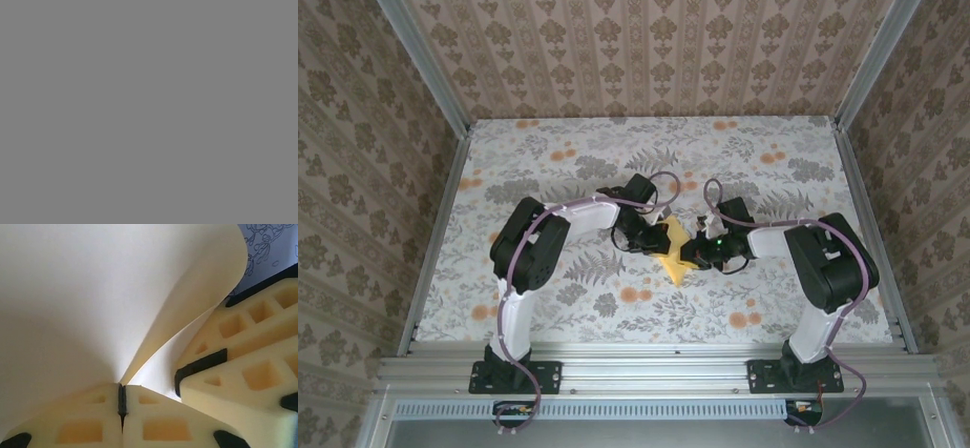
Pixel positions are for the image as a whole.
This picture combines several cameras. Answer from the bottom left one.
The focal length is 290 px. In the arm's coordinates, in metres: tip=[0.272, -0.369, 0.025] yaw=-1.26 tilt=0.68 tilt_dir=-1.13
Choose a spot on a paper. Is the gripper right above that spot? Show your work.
Paper: at (46, 247)
Where the gripper would land: (110, 389)
Offset right in the image ≈ -0.017 m
Offset up in the image ≈ 0.051 m
Image right, in the arm's axes = (cos(yaw), sin(yaw)) = (cos(-1.26), sin(-1.26)) = (0.306, -0.952)
Image up, in the arm's axes = (-sin(yaw), cos(yaw)) = (0.952, 0.306)
Move = offset right * image right + offset up * image up = -0.017 * (0.306, -0.952) + 0.051 * (0.952, 0.306) = (0.043, 0.032) m
New position = tip + move = (0.272, -0.369) + (0.043, 0.032) = (0.315, -0.337) m
Length of the move = sqrt(0.043^2 + 0.032^2) = 0.054 m
Lined up (within 0.02 m)? 0.054 >= 0.02, so no
